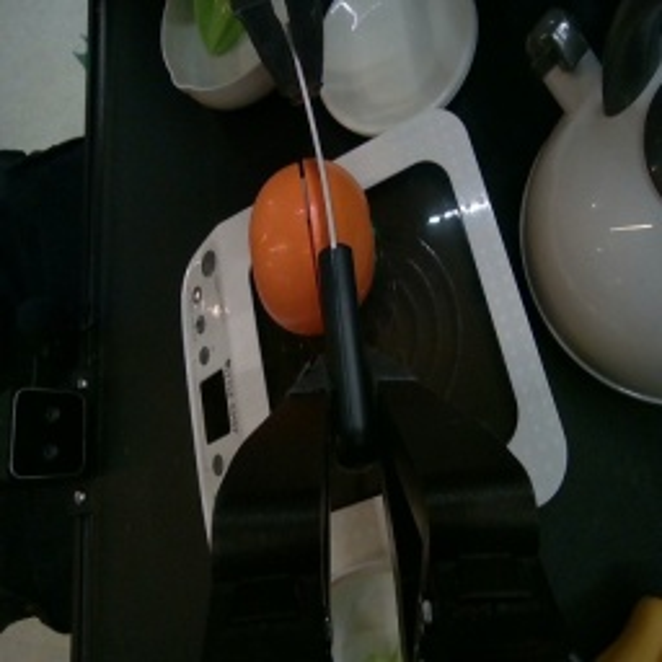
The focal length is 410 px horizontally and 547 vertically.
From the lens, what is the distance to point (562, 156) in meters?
0.171

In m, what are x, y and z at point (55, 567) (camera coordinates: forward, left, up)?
(0.462, 0.316, -0.202)

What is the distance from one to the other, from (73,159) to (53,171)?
3.0 centimetres

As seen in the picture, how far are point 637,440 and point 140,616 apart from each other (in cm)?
28.3

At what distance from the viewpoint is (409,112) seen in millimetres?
239

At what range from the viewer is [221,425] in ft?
0.725

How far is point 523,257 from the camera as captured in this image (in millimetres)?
199

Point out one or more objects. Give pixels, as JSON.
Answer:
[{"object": "paring knife", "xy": [332, 314]}]

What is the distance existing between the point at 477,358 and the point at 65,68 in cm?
194.0

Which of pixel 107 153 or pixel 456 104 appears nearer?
pixel 456 104

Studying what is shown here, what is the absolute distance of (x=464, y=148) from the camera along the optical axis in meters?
0.200

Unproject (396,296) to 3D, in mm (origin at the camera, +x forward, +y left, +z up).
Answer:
(200, -33, 14)

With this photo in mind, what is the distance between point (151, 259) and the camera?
0.986 feet

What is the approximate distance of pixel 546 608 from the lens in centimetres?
6.6

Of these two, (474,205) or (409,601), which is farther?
(474,205)

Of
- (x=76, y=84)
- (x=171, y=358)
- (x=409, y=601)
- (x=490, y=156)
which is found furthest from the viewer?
(x=76, y=84)

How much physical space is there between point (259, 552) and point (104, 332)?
28.1cm

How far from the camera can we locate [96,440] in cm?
28.4
